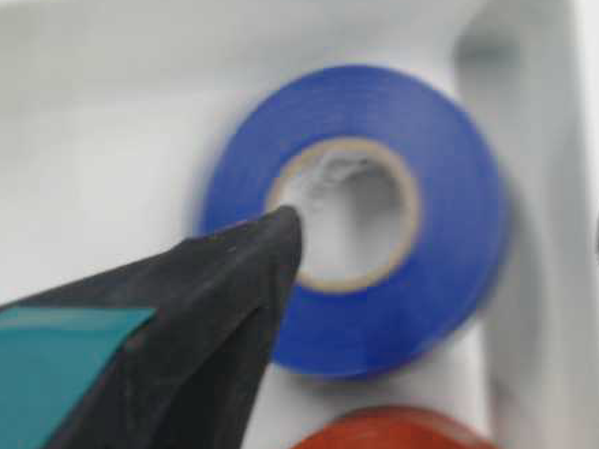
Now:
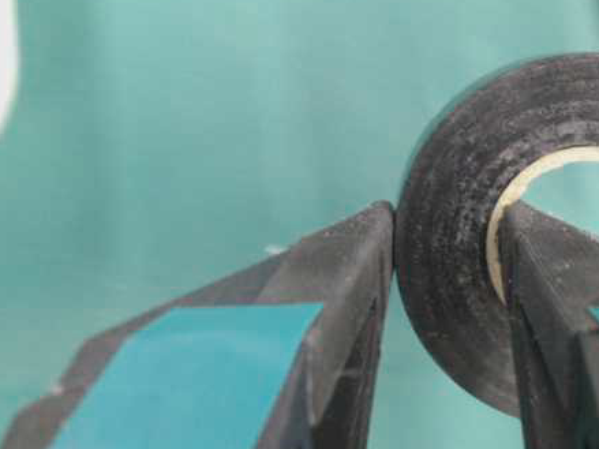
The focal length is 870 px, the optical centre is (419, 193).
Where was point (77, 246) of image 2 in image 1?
out of view
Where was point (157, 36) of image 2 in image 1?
out of view
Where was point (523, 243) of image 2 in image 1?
on the gripper
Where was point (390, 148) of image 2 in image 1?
out of view
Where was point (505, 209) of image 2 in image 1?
moved
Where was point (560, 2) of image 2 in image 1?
out of view
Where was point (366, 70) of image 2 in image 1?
out of view
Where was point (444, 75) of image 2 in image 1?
out of view
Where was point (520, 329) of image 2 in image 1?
on the gripper
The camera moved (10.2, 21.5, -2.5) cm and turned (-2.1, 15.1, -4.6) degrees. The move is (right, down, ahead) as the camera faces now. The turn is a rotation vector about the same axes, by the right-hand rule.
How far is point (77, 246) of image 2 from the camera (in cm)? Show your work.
Same point in image 1: out of view, so can't triangulate
Depth by eye ≈ 23.7 cm
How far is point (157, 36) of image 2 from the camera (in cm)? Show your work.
Same point in image 1: out of view, so can't triangulate
Depth by eye ≈ 24.1 cm
